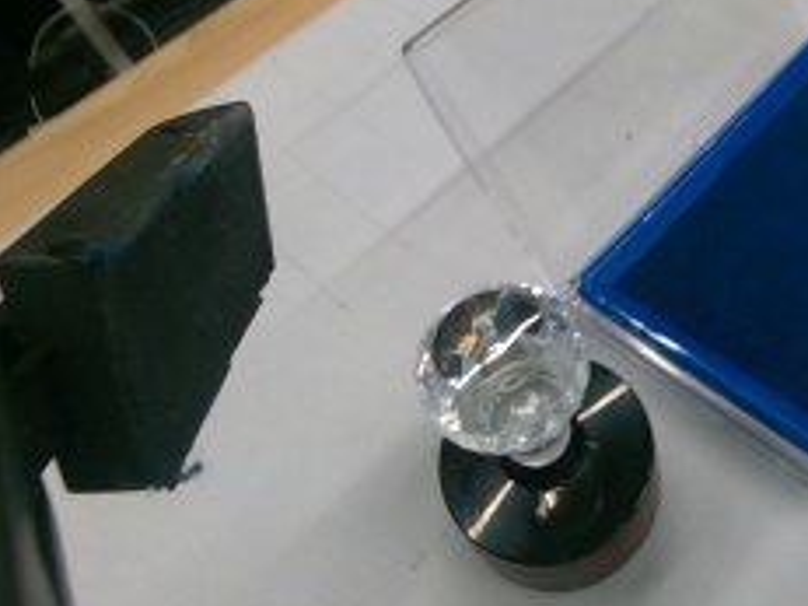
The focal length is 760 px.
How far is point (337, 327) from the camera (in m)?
0.248
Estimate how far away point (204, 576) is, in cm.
20.3
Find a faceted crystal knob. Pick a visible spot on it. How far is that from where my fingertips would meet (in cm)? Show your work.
Where the fingertips would meet: at (548, 164), depth ≈ 10.8 cm
Faceted crystal knob: at (501, 362), depth ≈ 14.2 cm
Ahead = object depth - fingertip depth = 14.2 - 10.8 = 3.4 cm
Right of the fingertips ≈ -0.7 cm
Down from the fingertips ≈ 3.5 cm
Total distance = sqrt(ahead^2 + right^2 + down^2) = sqrt(3.4^2 + (-0.7)^2 + 3.5^2) = 4.9 cm
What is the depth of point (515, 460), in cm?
17.0
